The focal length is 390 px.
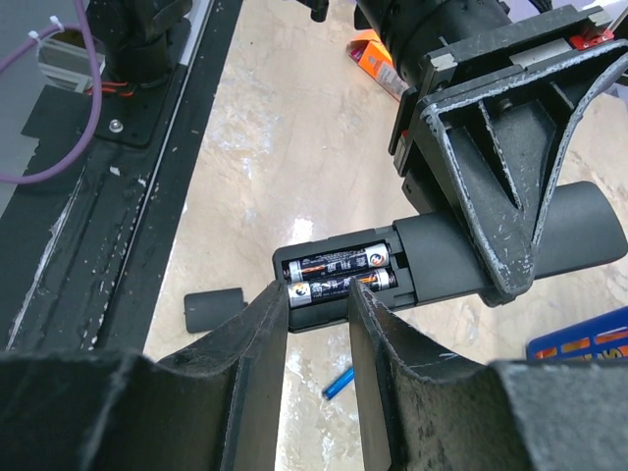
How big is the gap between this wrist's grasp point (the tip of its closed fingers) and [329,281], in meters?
0.01

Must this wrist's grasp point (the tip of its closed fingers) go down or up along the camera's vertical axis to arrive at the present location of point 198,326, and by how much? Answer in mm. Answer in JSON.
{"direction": "down", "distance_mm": 62}

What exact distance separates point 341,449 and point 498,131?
318 mm

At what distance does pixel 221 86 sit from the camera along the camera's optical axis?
1.561 feet

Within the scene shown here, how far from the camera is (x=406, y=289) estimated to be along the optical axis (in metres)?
0.16

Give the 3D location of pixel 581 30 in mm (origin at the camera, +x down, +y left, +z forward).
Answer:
(-94, -116, 170)

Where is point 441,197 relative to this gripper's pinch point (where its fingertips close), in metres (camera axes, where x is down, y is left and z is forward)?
(-0.039, -0.059, 0.036)

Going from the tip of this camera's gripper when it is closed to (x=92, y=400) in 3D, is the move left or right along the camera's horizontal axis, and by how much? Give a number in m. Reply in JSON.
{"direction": "left", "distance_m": 0.018}

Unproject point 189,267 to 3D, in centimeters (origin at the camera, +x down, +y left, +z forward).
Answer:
(2.6, 13.2, 38.6)

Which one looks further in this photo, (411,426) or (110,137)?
(110,137)

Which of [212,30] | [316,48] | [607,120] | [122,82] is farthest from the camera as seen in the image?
[607,120]

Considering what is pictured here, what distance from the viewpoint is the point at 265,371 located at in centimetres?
9.0

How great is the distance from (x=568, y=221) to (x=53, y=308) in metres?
0.39

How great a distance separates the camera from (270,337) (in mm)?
96

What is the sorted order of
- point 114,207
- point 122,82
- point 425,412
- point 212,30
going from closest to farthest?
1. point 425,412
2. point 114,207
3. point 122,82
4. point 212,30

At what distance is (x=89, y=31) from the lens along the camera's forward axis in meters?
0.35

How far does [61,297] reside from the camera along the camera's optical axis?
340 mm

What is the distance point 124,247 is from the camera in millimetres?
373

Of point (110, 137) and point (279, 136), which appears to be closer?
point (110, 137)

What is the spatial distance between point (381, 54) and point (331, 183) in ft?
0.65

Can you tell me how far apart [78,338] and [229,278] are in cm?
14.1

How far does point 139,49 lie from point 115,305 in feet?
0.83

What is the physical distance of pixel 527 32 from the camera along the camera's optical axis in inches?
6.40

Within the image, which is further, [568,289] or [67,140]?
[568,289]

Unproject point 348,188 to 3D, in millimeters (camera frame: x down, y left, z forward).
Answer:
(-64, -33, 471)

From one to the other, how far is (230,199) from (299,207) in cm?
7.8

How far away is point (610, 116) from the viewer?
68.1cm
